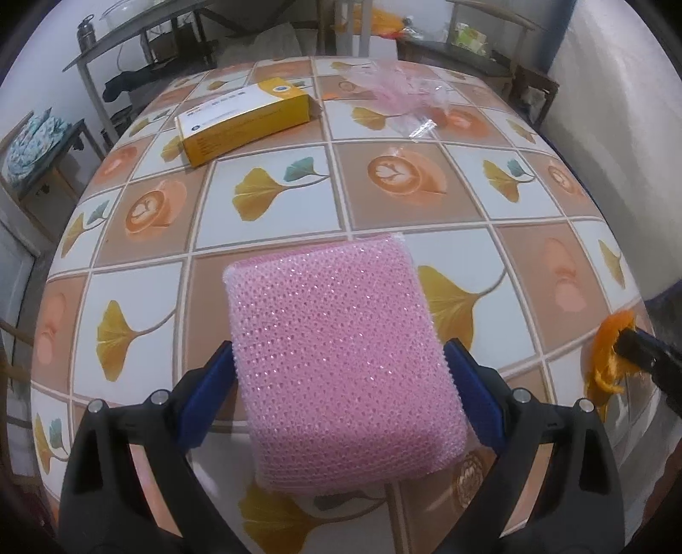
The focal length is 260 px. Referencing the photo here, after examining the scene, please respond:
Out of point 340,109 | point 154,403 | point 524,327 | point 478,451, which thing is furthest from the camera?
point 340,109

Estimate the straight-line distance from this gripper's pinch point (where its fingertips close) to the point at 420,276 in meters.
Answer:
0.05

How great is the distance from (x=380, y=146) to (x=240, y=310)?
0.562 feet

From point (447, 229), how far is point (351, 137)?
4.56 inches

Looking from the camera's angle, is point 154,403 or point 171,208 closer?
point 154,403

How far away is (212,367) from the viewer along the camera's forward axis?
0.294 ft

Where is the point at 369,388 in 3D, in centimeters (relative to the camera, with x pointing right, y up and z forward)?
(0.9, -4.0, 8.2)

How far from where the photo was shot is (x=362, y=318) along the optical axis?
94mm

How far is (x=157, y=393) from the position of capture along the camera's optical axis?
0.07 meters

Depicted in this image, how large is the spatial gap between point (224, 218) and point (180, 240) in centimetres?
3.3

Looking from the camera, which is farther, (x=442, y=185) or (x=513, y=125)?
(x=513, y=125)

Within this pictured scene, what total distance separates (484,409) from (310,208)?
0.14 m

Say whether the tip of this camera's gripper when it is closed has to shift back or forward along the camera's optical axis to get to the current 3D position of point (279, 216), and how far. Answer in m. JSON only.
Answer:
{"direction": "forward", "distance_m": 0.026}

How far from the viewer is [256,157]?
18.8cm

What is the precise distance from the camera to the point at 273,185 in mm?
171

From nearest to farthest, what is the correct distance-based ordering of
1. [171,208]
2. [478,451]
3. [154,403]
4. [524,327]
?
[154,403] < [478,451] < [524,327] < [171,208]

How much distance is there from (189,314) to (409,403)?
117 mm

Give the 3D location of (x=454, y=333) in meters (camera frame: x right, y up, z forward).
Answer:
(0.057, -0.031, 0.123)

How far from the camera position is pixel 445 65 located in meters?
0.71

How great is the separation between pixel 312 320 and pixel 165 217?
0.15 metres

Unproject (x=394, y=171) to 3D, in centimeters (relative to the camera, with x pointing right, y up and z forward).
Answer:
(3.9, 7.4, 18.1)

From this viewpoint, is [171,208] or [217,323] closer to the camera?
[217,323]

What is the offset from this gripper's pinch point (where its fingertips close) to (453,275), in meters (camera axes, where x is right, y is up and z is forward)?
(0.063, 0.033, 0.008)

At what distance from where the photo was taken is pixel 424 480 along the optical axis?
0.09 meters

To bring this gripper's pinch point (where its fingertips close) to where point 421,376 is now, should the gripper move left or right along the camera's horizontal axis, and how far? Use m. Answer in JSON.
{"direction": "right", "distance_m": 0.029}

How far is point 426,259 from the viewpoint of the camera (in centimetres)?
14.4

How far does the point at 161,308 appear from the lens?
0.407 feet
